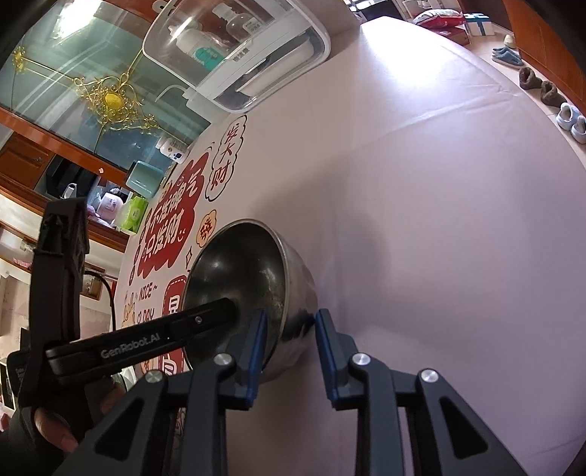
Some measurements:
Taking depth into account, pixel (251, 352) and pixel (329, 109) are 262 mm apart.
Taking depth into account, pixel (390, 280) and pixel (477, 225) are 66 mm apart.
Taking depth into account, pixel (448, 187) and pixel (295, 408) are 183 mm apart.
Compared with pixel (477, 225), pixel (448, 187) is farther from the lens by 20 mm.
